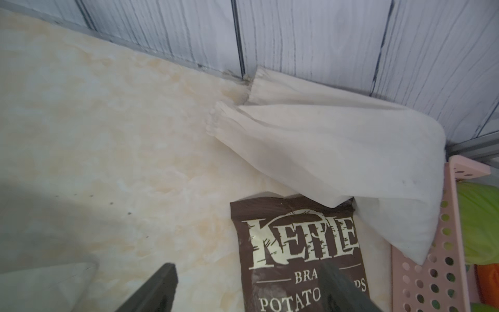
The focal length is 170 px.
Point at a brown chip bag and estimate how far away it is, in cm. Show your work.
Location: (293, 233)
Opposite edges: (240, 261), (358, 244)
Size in pixels = sqrt((358 - 240)**2 + (261 - 244)**2) = 119 px
Physical size ~ 14.8 cm
Distance from the camera = focal length * physical size / size in pixels = 170 * 14.8 / 119 = 21.1 cm
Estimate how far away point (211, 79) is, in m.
0.264
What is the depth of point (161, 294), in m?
0.075
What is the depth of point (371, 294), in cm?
23.4
